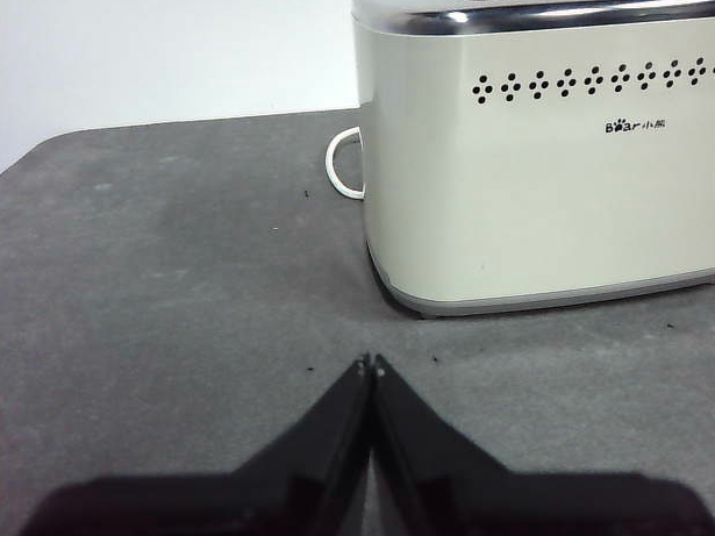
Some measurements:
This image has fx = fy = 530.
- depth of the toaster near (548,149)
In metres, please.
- I'd estimate 0.264 m.
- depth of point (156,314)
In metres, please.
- I'd estimate 0.364 m.
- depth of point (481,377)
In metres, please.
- I'd estimate 0.293 m.
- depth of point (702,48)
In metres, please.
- I'd estimate 0.246 m.
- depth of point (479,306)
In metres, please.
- I'd estimate 0.321 m.
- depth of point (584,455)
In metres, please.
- I'd estimate 0.247 m.
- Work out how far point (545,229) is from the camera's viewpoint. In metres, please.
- Looks like 0.292 m.
